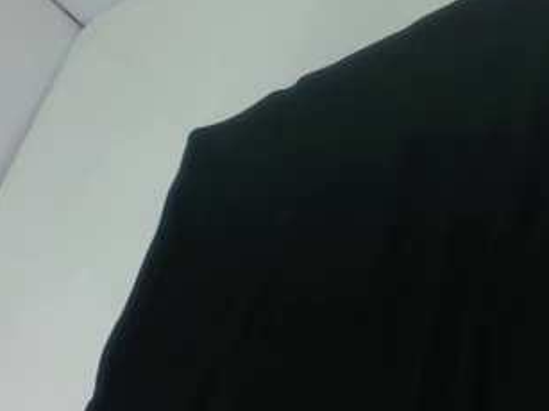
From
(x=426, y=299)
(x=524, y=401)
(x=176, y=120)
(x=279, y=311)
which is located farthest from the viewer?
(x=176, y=120)

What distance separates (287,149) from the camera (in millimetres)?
714

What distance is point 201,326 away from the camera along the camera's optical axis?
653mm

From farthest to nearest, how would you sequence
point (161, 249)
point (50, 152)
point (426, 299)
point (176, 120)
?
1. point (50, 152)
2. point (176, 120)
3. point (161, 249)
4. point (426, 299)

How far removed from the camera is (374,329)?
0.540 m

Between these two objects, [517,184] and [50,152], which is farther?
[50,152]

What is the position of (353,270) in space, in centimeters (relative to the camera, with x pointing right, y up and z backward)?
(4.2, -3.5, -58.3)

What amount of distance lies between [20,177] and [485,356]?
2.168ft

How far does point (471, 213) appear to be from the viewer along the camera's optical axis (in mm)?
542

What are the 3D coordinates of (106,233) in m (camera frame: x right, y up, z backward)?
(-0.129, -0.021, -0.832)

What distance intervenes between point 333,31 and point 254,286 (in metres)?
0.227

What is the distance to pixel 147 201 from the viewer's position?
0.817 meters

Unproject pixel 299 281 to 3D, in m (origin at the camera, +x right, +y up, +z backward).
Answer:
(0.014, -0.043, -0.611)

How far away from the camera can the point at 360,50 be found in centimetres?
72.7

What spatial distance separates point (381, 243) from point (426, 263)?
0.137 ft

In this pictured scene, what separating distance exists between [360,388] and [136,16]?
2.150ft

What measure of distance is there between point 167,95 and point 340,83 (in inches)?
9.41

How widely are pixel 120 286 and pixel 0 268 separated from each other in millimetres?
216

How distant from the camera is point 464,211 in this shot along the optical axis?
0.548 meters

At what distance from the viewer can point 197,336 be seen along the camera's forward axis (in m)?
0.649

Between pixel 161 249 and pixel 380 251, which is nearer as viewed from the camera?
pixel 380 251

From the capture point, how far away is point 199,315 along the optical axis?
26.05 inches
